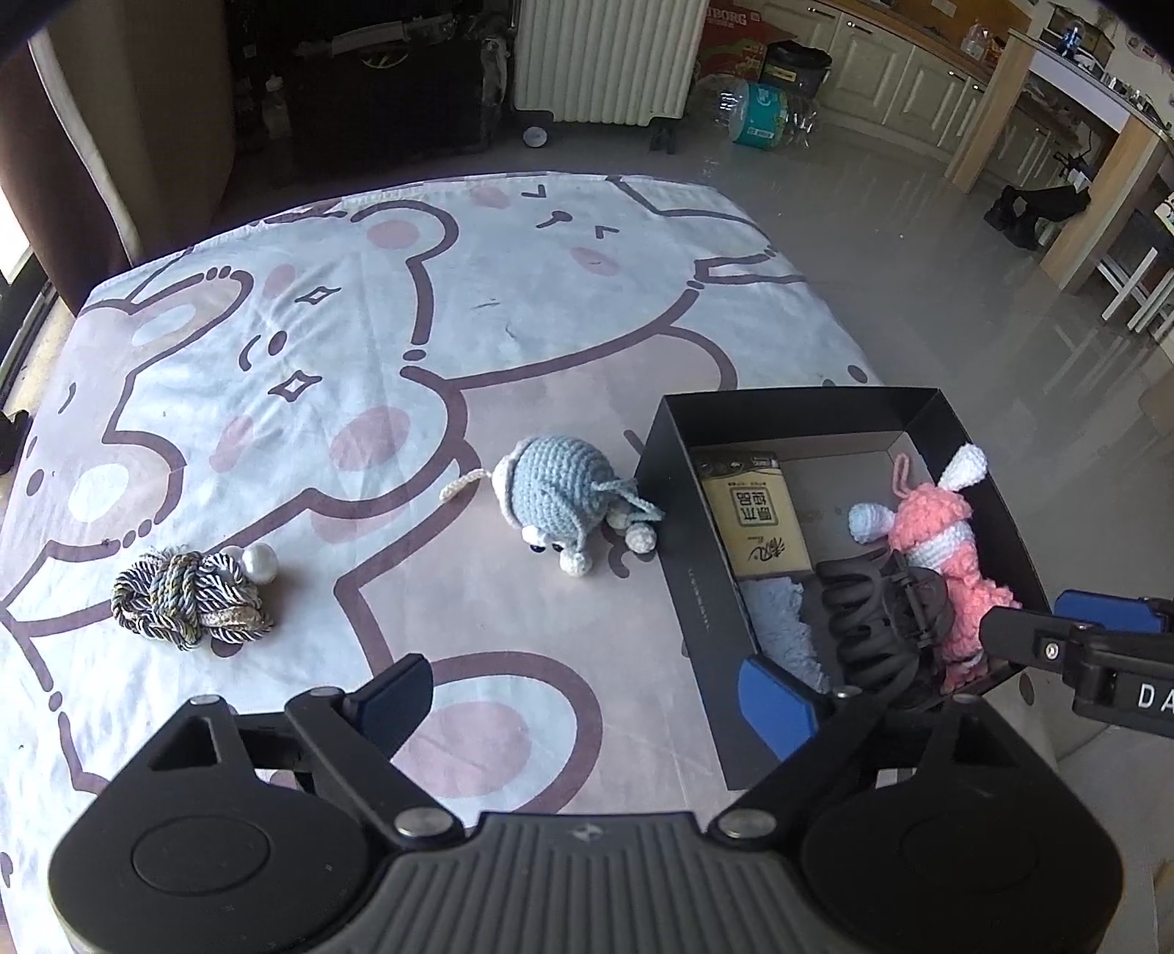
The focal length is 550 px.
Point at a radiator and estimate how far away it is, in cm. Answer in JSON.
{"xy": [580, 78], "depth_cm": 75.3}
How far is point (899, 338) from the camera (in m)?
0.70
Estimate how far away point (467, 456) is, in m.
0.29
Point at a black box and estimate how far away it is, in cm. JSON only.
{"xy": [833, 439], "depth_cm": 30.8}
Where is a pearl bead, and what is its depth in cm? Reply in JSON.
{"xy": [258, 561], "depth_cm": 22.0}
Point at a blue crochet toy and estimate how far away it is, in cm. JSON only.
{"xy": [556, 488], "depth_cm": 23.6}
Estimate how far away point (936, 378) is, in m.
0.67
